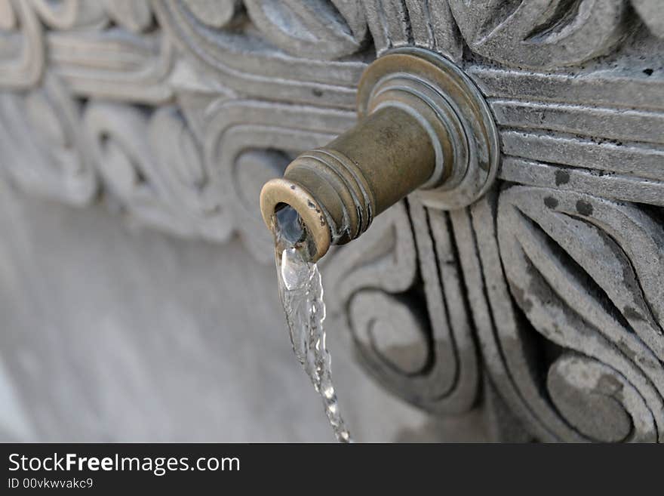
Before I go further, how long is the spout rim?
around 29 mm

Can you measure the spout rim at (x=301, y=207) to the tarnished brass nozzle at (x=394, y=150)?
around 43 mm

